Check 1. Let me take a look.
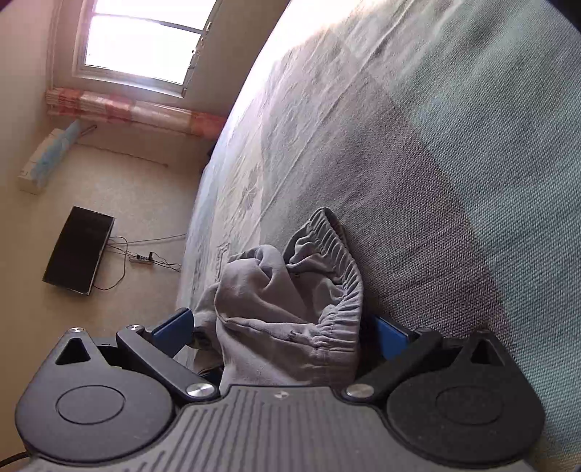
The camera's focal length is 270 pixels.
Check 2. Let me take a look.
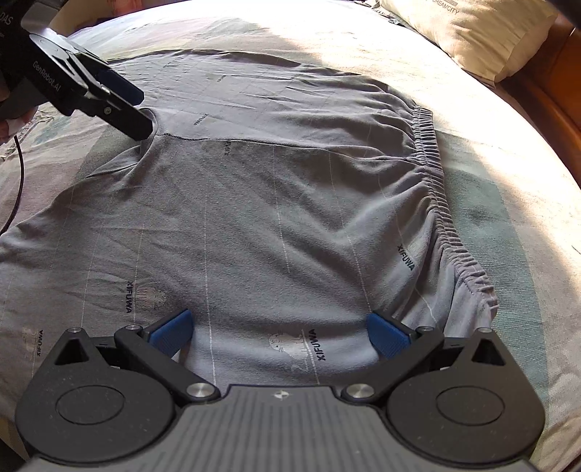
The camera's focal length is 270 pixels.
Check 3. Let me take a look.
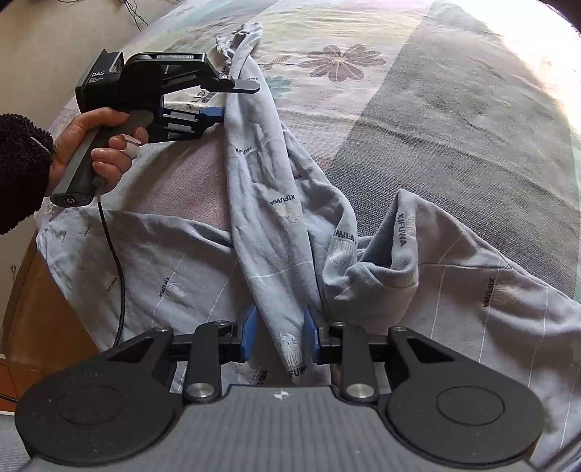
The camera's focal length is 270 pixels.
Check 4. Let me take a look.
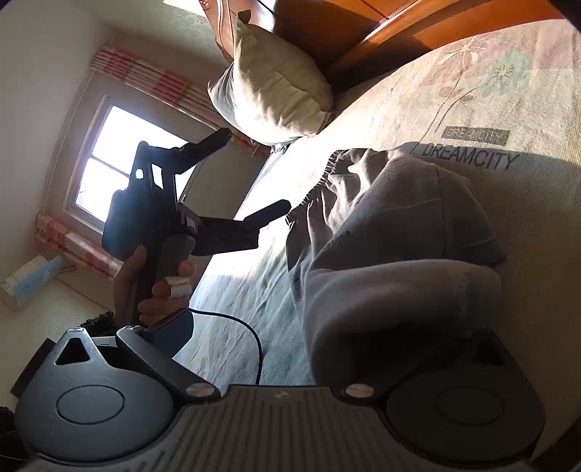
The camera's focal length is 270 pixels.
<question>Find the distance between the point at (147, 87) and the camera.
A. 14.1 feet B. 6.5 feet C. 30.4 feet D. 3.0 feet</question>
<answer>B. 6.5 feet</answer>
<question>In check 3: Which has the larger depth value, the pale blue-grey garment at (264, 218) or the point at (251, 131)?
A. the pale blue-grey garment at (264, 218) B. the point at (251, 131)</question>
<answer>B. the point at (251, 131)</answer>
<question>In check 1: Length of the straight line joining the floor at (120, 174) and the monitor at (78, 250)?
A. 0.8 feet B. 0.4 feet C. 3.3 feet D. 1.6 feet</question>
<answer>C. 3.3 feet</answer>
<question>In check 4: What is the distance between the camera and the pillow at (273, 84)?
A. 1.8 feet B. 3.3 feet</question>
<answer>A. 1.8 feet</answer>
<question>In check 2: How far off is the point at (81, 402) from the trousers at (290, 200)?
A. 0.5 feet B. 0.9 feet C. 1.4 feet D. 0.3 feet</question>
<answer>A. 0.5 feet</answer>
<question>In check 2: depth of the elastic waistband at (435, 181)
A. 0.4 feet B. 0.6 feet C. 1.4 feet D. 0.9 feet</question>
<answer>B. 0.6 feet</answer>
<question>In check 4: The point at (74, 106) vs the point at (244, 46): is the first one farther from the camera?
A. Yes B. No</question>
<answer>A. Yes</answer>
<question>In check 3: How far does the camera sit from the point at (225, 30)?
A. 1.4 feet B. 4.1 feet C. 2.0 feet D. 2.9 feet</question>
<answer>A. 1.4 feet</answer>
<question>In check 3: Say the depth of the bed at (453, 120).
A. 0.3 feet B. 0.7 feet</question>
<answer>B. 0.7 feet</answer>
